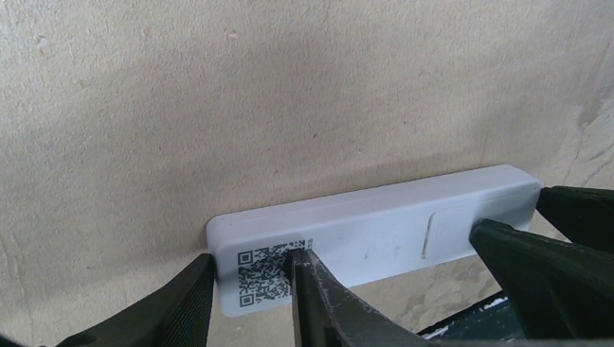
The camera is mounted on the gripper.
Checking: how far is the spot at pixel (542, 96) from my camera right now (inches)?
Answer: 7.8 in
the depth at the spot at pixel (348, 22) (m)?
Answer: 0.142 m
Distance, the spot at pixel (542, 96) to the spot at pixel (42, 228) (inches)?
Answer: 8.5 in
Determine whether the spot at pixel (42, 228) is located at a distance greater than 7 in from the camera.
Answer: no
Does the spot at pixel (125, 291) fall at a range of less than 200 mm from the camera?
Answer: yes
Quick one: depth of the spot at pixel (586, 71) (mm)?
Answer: 202 mm
